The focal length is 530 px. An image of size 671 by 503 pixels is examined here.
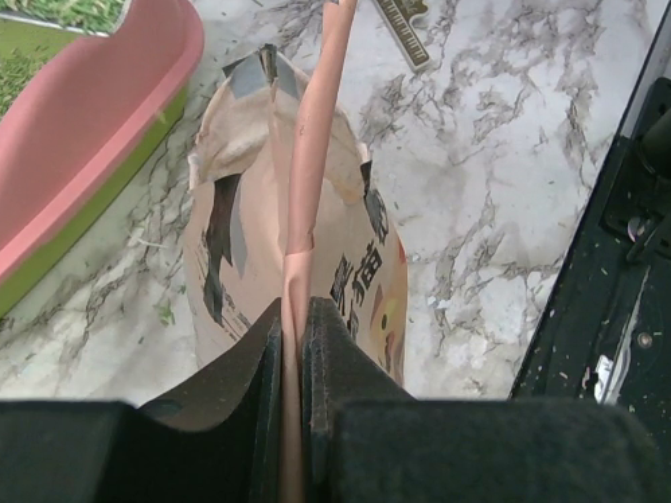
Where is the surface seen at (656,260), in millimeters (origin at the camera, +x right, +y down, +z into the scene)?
(275, 7, 452)

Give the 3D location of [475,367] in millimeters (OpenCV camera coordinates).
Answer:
(107, 89, 406)

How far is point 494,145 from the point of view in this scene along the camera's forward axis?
1.611 ft

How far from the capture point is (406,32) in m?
0.529

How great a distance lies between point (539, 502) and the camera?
0.030 meters

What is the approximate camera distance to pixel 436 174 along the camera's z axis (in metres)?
0.473

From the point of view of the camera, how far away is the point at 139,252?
1.372 feet

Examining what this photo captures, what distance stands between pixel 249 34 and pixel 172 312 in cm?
29.1

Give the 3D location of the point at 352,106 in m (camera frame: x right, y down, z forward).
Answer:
(0.016, -0.136, 0.495)

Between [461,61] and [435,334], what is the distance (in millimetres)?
286

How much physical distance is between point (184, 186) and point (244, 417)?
402 mm

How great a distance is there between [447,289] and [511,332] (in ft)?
0.197

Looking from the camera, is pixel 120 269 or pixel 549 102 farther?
pixel 549 102

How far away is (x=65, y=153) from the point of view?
33.2 centimetres

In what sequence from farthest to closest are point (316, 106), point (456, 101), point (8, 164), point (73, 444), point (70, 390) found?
1. point (456, 101)
2. point (70, 390)
3. point (8, 164)
4. point (316, 106)
5. point (73, 444)

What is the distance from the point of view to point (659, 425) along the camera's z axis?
1.304 ft

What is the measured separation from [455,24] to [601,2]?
179 millimetres

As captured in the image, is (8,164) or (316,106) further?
(8,164)

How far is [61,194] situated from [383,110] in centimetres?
29.0

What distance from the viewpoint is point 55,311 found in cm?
39.3

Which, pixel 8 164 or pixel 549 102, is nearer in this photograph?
pixel 8 164

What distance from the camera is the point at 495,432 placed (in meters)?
0.033

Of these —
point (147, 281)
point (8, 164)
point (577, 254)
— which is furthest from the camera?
point (577, 254)
